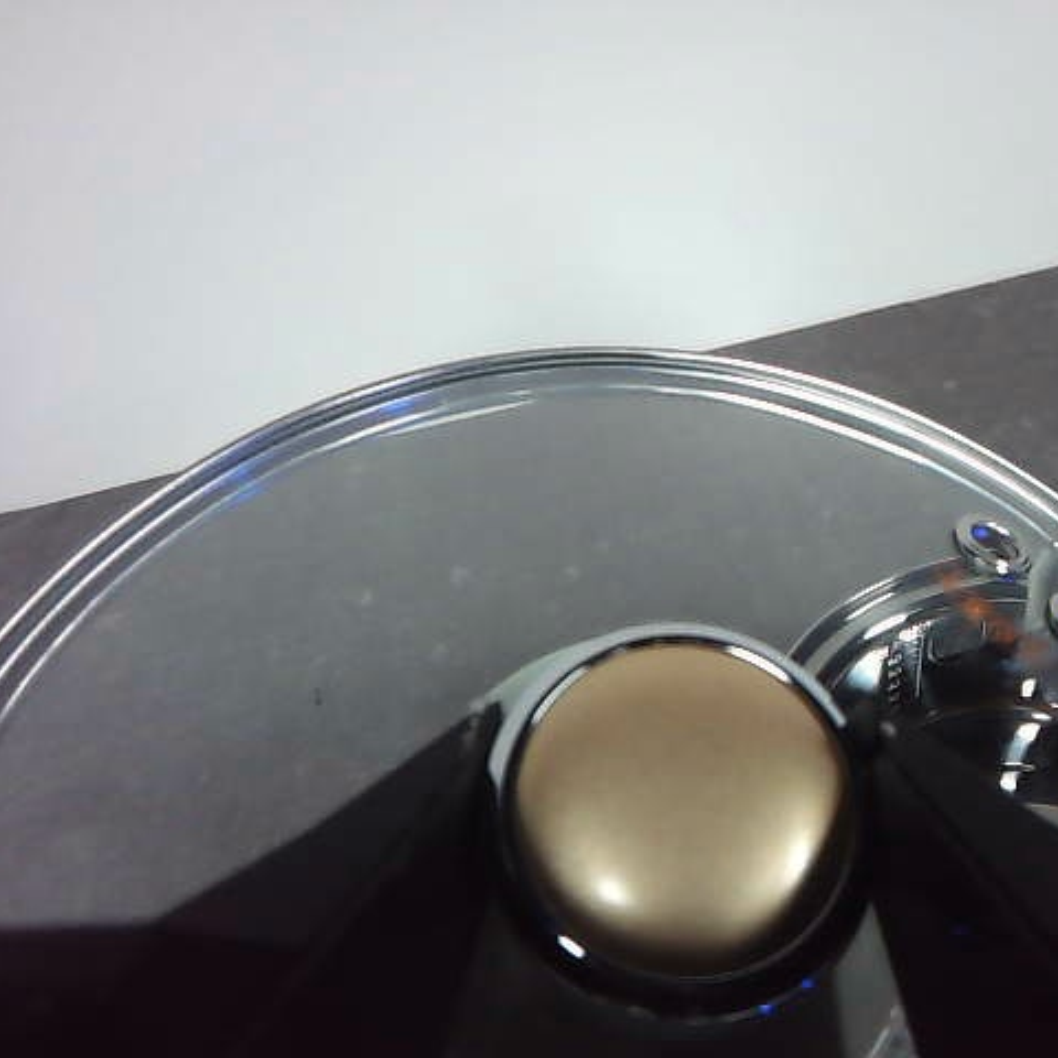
The span of the knob at (675, 816) from edge to edge is 4.0 centimeters.
The knob at (675, 816) lies at a distance from the lid at (618, 660) of about 2.0 centimeters.
